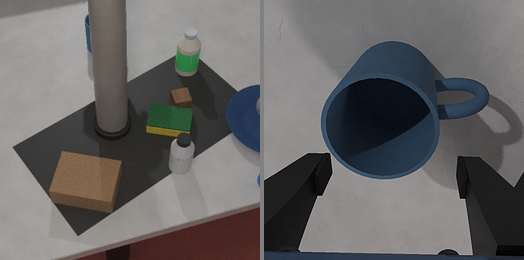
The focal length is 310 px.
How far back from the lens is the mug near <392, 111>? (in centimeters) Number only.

27.7

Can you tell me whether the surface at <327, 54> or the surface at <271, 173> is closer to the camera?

surface at <327, 54>

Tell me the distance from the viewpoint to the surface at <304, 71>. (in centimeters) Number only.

27.2

